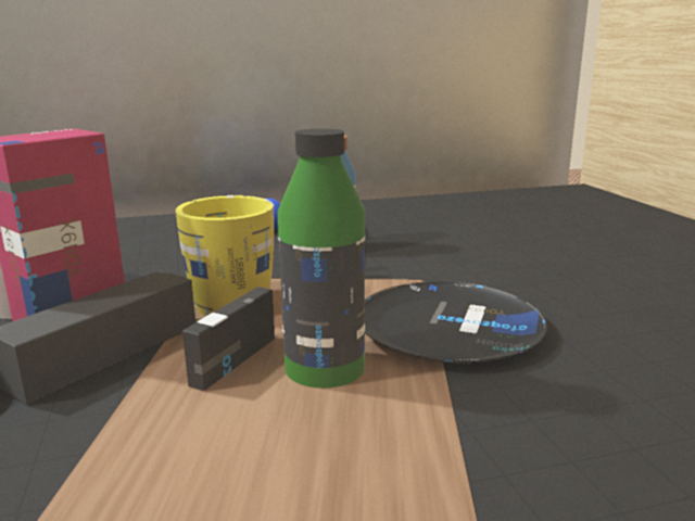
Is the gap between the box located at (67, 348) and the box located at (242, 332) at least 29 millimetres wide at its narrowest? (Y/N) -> Y
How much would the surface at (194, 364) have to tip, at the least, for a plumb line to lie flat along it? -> 0°
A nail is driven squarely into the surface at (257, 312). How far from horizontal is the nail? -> 0°
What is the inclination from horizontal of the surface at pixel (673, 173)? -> 90°
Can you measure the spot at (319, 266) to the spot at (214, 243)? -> 133 millimetres
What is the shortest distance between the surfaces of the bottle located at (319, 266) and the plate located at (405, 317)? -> 12 millimetres
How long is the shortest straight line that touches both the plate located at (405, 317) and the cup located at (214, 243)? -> 79 millimetres
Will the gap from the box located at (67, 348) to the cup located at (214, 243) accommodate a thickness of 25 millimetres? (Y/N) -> N
